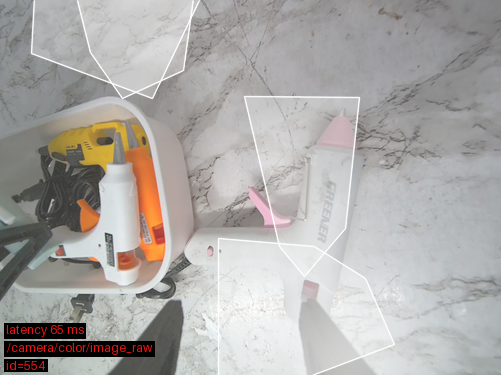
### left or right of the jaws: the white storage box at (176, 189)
left

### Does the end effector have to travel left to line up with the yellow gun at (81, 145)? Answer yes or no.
yes

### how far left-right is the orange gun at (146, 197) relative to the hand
9 centimetres to the left

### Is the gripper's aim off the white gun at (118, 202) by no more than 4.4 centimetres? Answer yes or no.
no

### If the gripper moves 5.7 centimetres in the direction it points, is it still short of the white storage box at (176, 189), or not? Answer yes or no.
yes

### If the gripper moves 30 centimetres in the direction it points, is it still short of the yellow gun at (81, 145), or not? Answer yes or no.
no

